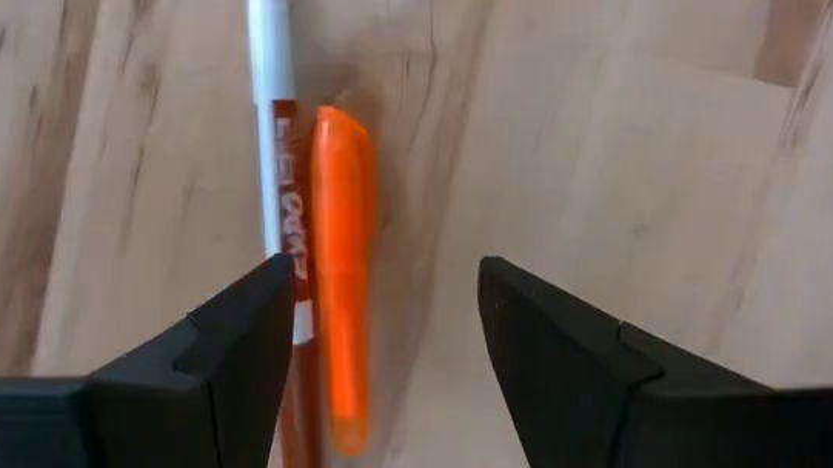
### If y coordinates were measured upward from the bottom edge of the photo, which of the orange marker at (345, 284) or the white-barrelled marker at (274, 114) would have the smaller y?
the orange marker

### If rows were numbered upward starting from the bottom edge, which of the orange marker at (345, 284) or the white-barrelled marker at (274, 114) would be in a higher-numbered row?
the white-barrelled marker

